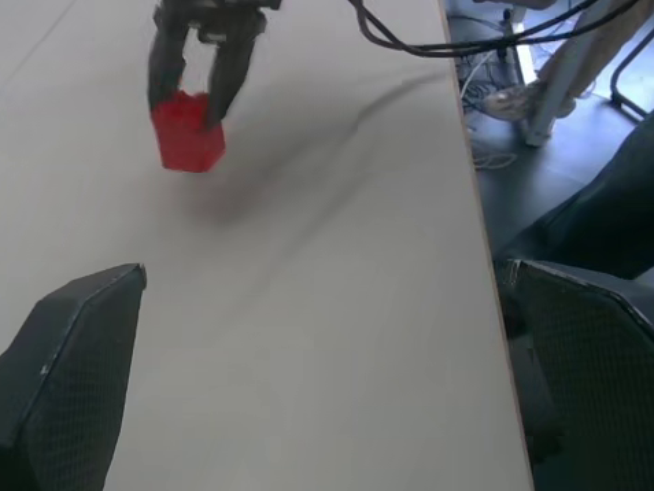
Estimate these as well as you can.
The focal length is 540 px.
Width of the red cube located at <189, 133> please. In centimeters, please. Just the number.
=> 4.0
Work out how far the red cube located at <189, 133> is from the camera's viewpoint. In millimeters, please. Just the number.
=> 329
